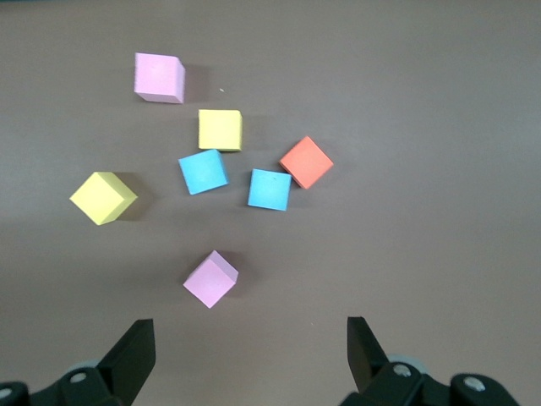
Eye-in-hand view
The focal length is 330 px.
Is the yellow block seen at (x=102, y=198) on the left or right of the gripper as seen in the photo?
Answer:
Left.
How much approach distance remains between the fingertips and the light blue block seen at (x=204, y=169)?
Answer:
~36.6 cm.
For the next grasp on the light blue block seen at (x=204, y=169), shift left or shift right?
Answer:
Left.
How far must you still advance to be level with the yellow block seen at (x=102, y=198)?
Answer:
~35.9 cm.
